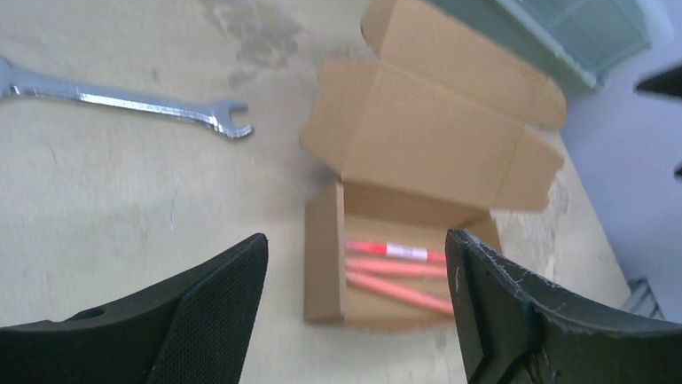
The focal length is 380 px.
(1) How far forward must the end effector still travel before its fingertips come level with the lid at 421,42 in mm? No need to be exact. Answer in a sentence.
Solution: Moving straight along its axis, the tool tip reaches the level of the lid at 421,42 after 180 mm.
(2) 73 mm forward along the gripper axis — would that still leave it short of the box at 432,149?
Solution: Yes.
(3) Where does the box at 432,149 sit, left or right, with respect to the gripper? Answer in a sentence.
Solution: Horizontally, the box at 432,149 is offset from the gripper to the right.
(4) Operator check: the lid at 421,42 left or right of TCP? Answer in a sentence.
Solution: Horizontally, the lid at 421,42 is offset from the gripper to the right.
